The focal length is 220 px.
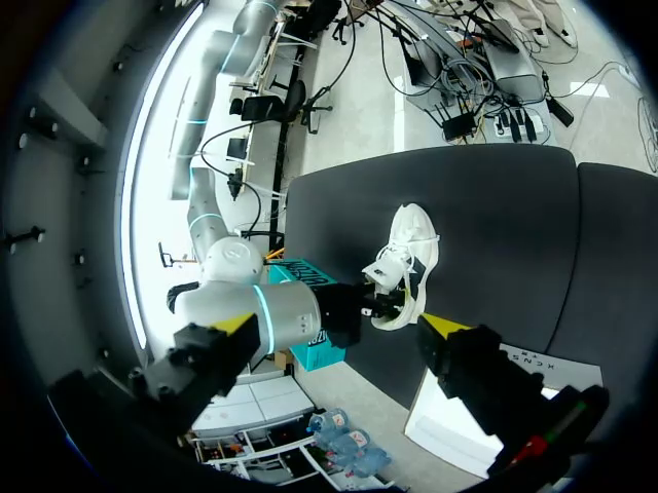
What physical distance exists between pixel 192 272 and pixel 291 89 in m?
2.933

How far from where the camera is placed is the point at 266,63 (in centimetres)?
233.1

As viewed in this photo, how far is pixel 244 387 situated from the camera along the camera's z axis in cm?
258.0

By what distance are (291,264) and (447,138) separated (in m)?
1.049

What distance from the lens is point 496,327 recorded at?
310mm

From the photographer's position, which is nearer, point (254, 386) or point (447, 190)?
point (447, 190)

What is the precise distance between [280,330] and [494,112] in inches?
48.86

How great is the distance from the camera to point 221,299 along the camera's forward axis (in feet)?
0.735

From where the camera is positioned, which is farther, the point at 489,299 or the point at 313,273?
the point at 313,273

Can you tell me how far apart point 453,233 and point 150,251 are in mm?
3623

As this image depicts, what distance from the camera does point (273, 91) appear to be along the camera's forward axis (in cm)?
277.0

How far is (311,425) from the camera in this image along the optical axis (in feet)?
5.785

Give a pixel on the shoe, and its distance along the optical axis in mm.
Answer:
(406, 248), 429 mm

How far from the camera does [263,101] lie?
85.66 inches

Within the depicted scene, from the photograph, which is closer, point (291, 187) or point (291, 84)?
point (291, 187)

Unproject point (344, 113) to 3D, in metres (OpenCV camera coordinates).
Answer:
(0.113, -1.328, 1.969)

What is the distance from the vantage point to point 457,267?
15.68 inches

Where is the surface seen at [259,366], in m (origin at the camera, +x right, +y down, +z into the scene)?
(-1.268, 2.131, 3.089)
